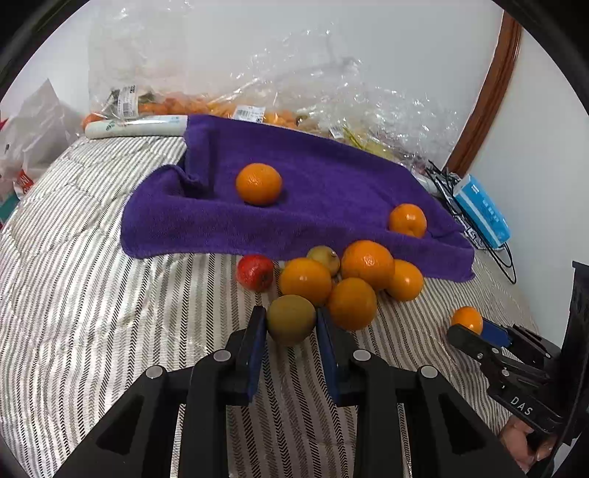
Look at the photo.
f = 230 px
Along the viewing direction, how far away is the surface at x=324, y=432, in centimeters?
9.5 cm
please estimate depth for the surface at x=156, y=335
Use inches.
4.3 in
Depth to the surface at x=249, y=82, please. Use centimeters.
31.0 cm
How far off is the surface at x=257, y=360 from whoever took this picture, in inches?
3.2 in
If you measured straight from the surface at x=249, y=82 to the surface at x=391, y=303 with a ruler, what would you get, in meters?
0.403 m
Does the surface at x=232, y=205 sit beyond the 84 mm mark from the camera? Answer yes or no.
yes
